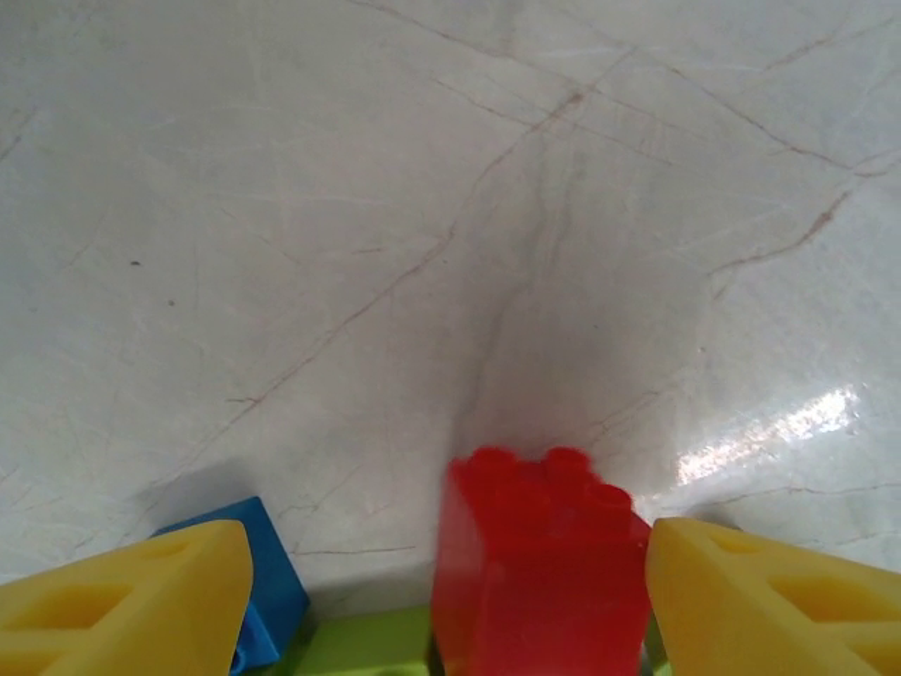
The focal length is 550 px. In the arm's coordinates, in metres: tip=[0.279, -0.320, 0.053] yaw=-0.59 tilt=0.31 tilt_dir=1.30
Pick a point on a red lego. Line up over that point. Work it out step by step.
Red lego: pixel (542, 564)
Going straight down, the gripper lands at: (453, 512)
Gap right in the image: about 0.016 m
Gap up in the image: about -0.002 m
Image right, in the arm's axes = (cos(yaw), sin(yaw)) = (cos(-0.59), sin(-0.59)) = (0.831, -0.556)
Image up, in the arm's axes = (-sin(yaw), cos(yaw)) = (0.556, 0.831)
Move = gap right * image right + gap up * image up = 0.016 * (0.831, -0.556) + (-0.002) * (0.556, 0.831) = (0.012, -0.011) m
Goal = tip + move = (0.279, -0.320) + (0.012, -0.011) = (0.291, -0.331) m
Length of the move = sqrt(0.012^2 + (-0.011)^2) = 0.016 m
Lined up already (within 0.02 m)? 0.016 < 0.02, so yes
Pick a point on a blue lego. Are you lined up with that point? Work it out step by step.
Blue lego: pixel (268, 578)
Going straight down, the gripper lands at: (453, 512)
Gap right in the image: about -0.045 m
Gap up in the image: about -0.025 m
Image right, in the arm's axes = (cos(yaw), sin(yaw)) = (cos(-0.59), sin(-0.59)) = (0.831, -0.556)
Image up, in the arm's axes = (-sin(yaw), cos(yaw)) = (0.556, 0.831)
Move = gap right * image right + gap up * image up = -0.045 * (0.831, -0.556) + (-0.025) * (0.556, 0.831) = (-0.051, 0.004) m
Goal = tip + move = (0.279, -0.320) + (-0.051, 0.004) = (0.228, -0.316) m
Length of the move = sqrt((-0.051)^2 + 0.004^2) = 0.051 m
Lined up (within 0.02 m)? 0.051 >= 0.02, so no
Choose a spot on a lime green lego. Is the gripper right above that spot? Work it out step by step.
Lime green lego: pixel (361, 645)
Going straight down, the gripper lands at: (453, 512)
Gap right in the image: about -0.022 m
Gap up in the image: about -0.040 m
Image right, in the arm's axes = (cos(yaw), sin(yaw)) = (cos(-0.59), sin(-0.59)) = (0.831, -0.556)
Image up, in the arm's axes = (-sin(yaw), cos(yaw)) = (0.556, 0.831)
Move = gap right * image right + gap up * image up = -0.022 * (0.831, -0.556) + (-0.040) * (0.556, 0.831) = (-0.041, -0.021) m
Goal = tip + move = (0.279, -0.320) + (-0.041, -0.021) = (0.238, -0.341) m
Length of the move = sqrt((-0.041)^2 + (-0.021)^2) = 0.046 m
Lined up (within 0.02 m)? 0.046 >= 0.02, so no
